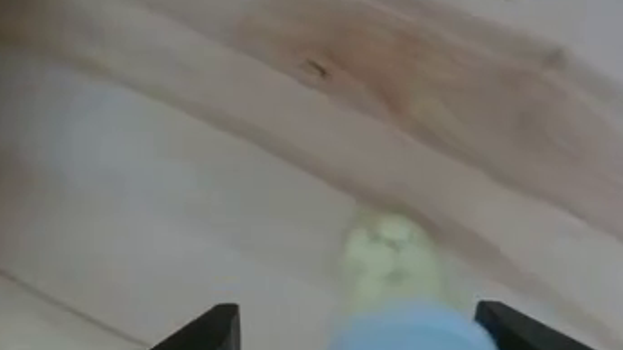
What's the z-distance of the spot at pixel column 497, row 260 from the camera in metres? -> It's 0.140m away.
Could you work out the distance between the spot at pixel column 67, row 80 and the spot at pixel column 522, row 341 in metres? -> The distance is about 0.109m.
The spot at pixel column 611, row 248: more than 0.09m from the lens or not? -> Yes
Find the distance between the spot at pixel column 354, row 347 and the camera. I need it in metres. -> That's 0.083m.
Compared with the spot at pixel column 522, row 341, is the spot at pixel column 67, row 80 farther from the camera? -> Yes
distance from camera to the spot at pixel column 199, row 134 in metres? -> Maybe 0.135m.
